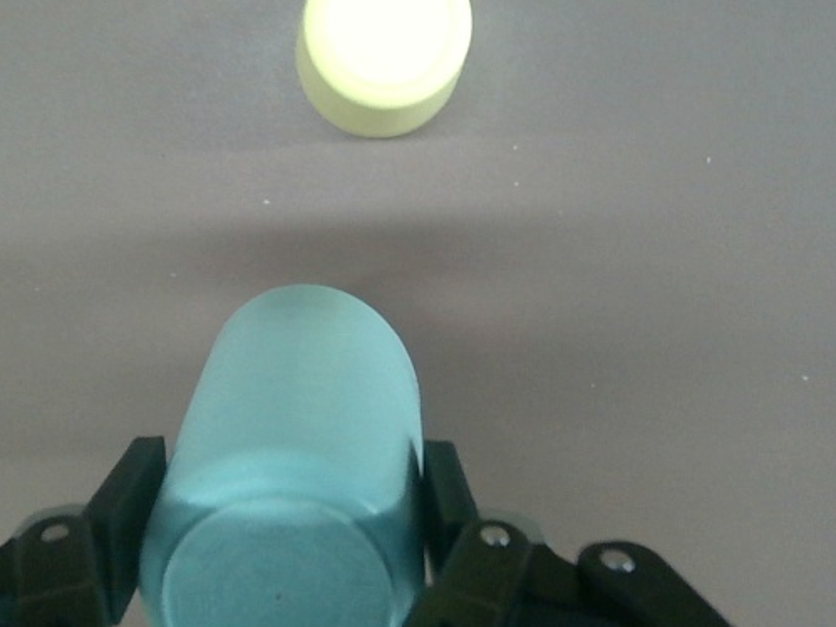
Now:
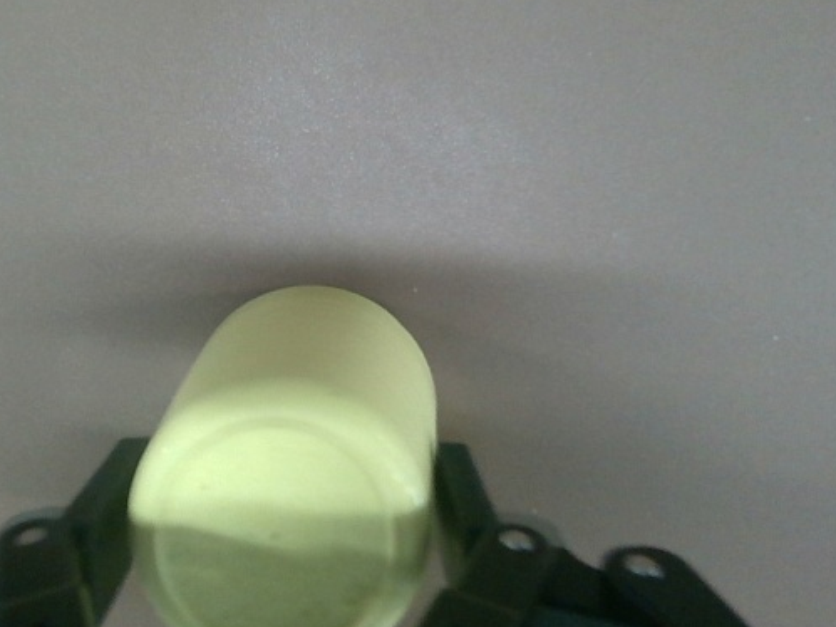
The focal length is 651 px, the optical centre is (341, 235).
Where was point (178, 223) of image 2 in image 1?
out of view
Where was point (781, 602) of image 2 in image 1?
[697, 120]
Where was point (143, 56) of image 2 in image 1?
out of view
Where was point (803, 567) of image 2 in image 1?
[708, 93]
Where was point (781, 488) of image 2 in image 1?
[688, 44]
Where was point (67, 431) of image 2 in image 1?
[213, 99]
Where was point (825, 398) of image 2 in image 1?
out of view
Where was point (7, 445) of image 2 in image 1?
[175, 116]
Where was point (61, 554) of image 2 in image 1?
on the gripper
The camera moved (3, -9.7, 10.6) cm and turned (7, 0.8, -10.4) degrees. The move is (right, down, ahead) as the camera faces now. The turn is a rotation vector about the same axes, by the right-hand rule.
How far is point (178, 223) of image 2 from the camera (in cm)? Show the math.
In image 1: out of view, so can't triangulate
Depth ≈ 19.7 cm
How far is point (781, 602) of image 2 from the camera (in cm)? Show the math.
In image 1: (697, 120)
Lens distortion: small
Corrected for the turn = (697, 120) rotated by (-7, -0.8, 10.4) degrees = (690, 265)
Shift in y = 265 − 602 = -337 px
Pixels from centre = 265 − 235 = 30 px
Depth = (focal length × move down − pixels from centre × move ahead) ÷ shift = (651 × (-9.7) − 30 × 10.6) ÷ (-337) = (-6314.7 − 318) ÷ (-337) = -6632.7 ÷ (-337) = 19.7 cm
